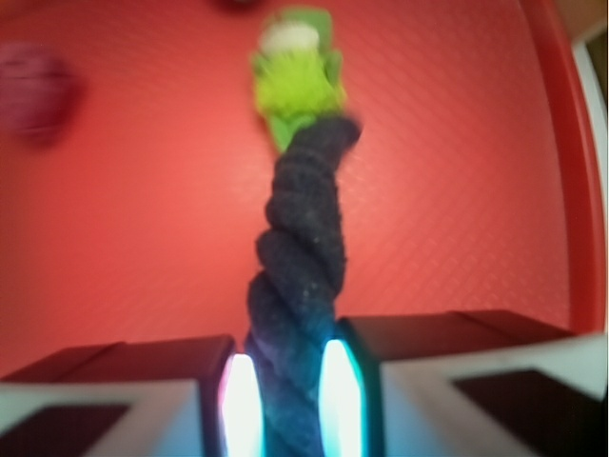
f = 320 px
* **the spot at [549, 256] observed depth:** 172mm
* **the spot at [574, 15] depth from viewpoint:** 153mm
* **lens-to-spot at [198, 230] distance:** 171mm
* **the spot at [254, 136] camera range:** 169mm
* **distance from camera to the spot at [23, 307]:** 173mm
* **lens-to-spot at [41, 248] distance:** 172mm
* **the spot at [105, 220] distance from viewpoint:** 171mm
